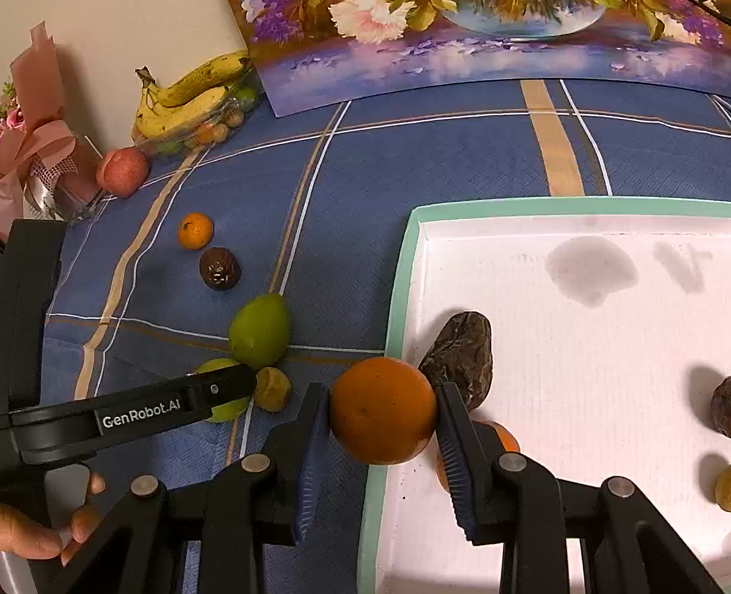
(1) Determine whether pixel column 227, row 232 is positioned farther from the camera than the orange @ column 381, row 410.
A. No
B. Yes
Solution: B
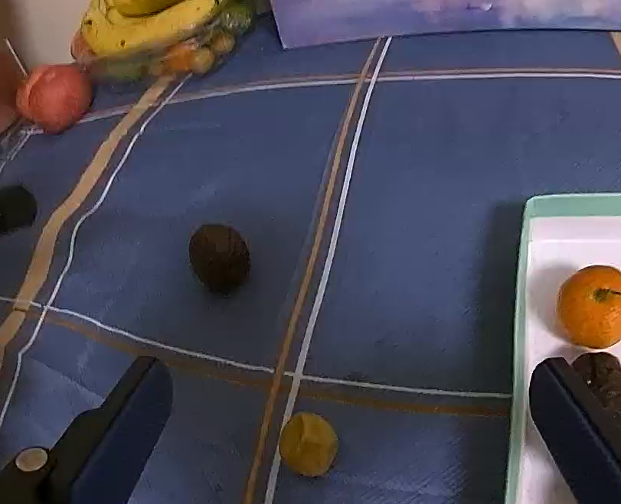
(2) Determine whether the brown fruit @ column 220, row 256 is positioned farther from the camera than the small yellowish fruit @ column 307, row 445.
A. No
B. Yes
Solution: B
